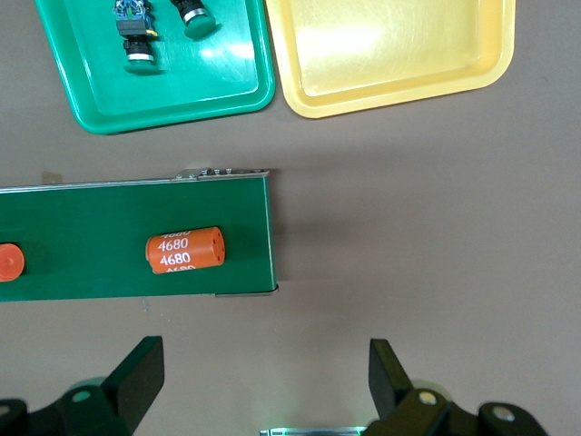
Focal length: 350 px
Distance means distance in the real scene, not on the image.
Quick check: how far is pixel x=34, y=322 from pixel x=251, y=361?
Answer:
14.0 inches.
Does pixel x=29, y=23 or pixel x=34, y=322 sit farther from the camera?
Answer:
Pixel x=34, y=322.
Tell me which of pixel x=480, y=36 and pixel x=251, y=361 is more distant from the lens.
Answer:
Pixel x=251, y=361.
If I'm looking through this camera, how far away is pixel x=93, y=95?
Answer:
17.4 inches.
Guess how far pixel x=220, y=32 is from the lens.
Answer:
16.4 inches.
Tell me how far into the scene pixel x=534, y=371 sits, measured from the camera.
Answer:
22.5 inches.
